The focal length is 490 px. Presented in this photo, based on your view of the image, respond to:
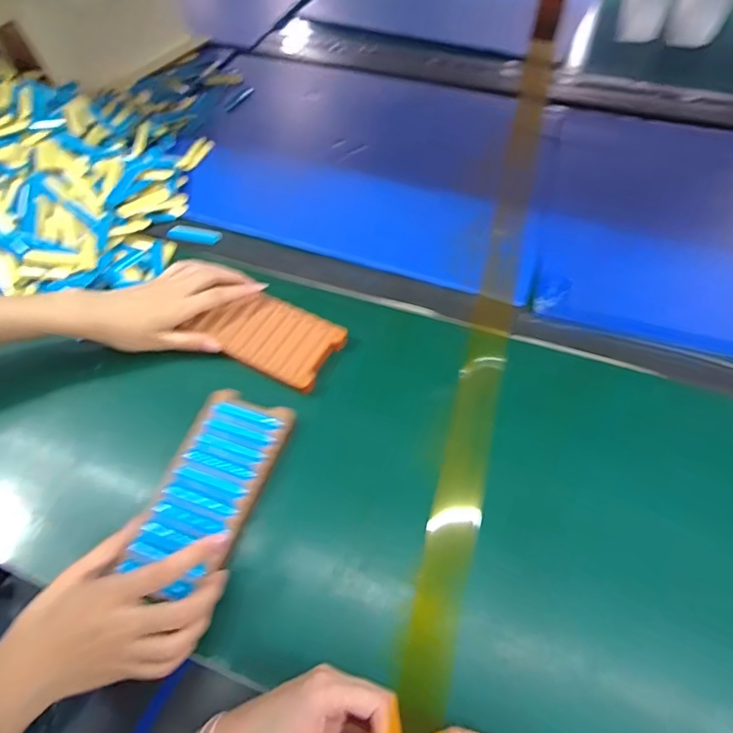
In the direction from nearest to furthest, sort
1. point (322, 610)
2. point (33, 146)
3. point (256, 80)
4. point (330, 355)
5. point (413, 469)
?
point (322, 610) < point (413, 469) < point (330, 355) < point (33, 146) < point (256, 80)

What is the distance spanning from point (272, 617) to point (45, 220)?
20.61 inches

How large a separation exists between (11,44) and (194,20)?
1103 millimetres

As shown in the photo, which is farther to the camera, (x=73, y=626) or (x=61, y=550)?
(x=61, y=550)

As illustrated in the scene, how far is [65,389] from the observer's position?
1.599 feet

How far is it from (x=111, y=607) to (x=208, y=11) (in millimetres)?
1896

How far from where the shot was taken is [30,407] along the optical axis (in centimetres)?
48.0

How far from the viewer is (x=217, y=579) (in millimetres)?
363

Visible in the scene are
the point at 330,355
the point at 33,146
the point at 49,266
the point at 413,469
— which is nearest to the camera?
the point at 413,469

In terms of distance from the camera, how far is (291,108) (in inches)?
29.28

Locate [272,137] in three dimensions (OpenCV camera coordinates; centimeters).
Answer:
(-13.6, -33.0, 71.1)

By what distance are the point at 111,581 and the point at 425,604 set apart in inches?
8.33

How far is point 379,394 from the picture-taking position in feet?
1.48

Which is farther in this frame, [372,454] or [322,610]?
[372,454]

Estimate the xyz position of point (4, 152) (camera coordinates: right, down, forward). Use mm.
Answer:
(-485, -287, 660)

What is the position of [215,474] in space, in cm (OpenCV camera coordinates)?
(-12.5, 9.0, 41.0)

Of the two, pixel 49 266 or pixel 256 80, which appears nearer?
pixel 49 266

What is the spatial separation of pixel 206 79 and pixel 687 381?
31.86 inches

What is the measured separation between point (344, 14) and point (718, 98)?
2.379 ft

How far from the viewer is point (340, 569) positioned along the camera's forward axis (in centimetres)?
38.3

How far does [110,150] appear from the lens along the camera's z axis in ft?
2.20

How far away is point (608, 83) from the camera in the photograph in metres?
0.71

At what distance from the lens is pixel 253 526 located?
40.4cm
